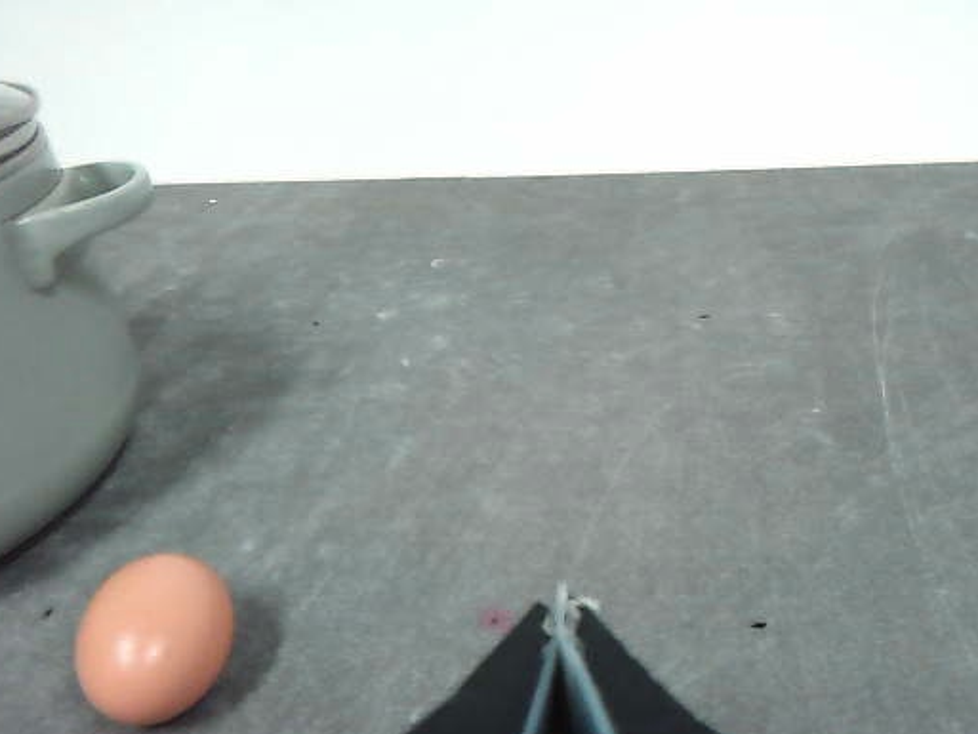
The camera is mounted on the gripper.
Q: Alignment to the egg, two components please: lateral and vertical.
A: left: 118 millimeters; down: 66 millimeters
Q: To get my fingers lined up with the pot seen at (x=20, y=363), which way and how far do I move sideways?
A: left: 188 millimeters
Q: Estimate how much forward motion is left before the fingertips come level with the egg.
A: around 96 millimeters
Q: Determine if the end effector, advanced 400 millimeters along its pointing direction, would still be short of the pot.
A: no
